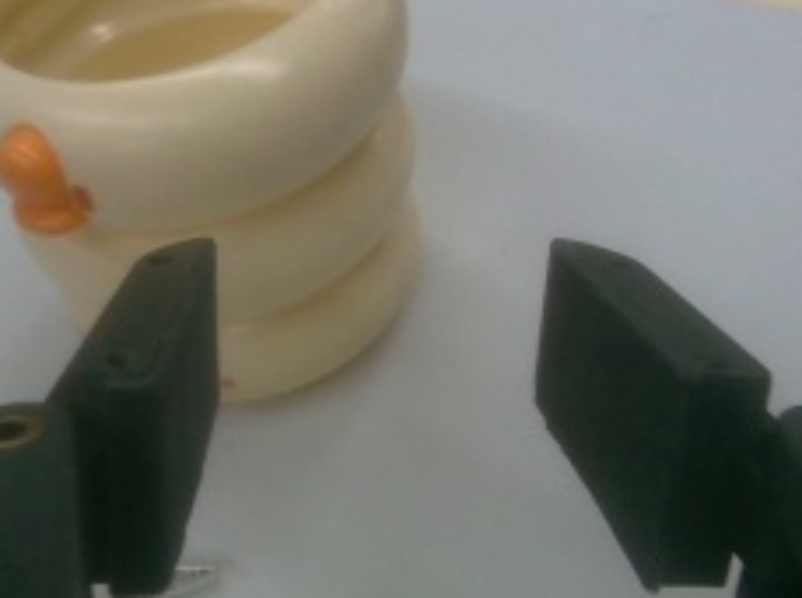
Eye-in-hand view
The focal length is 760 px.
Estimate the distance from the camera to the small orange knob.
1. 0.091 m 2. 0.142 m 3. 0.059 m

2

wondering how long the small orange knob is
[meters]

0.020 m

